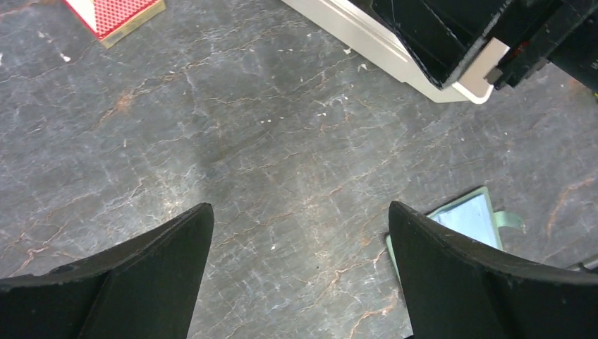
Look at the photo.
What's the depth of the spot at pixel <177, 207> in this frame? Give it in millimeters.
roughly 295 mm
How far back from the lens is the spot at pixel <120, 222>? Give it in millimeters.
roughly 281 mm
If you measured from the camera, would the spot at pixel <507, 319> or the spot at pixel <197, 127> be closer?
the spot at pixel <507, 319>
Let me know the depth of the spot at pixel <251, 77>. Give it in millimeters.
roughly 308 mm
The spot at pixel <58, 252>: less than 600 mm from camera?
yes
Estimate depth: the spot at pixel <338, 155>. Give it in millimeters.
roughly 338 mm
how far the spot at pixel <120, 222> from the spot at pixel <58, 252>
Give it in millimeters.
roughly 55 mm
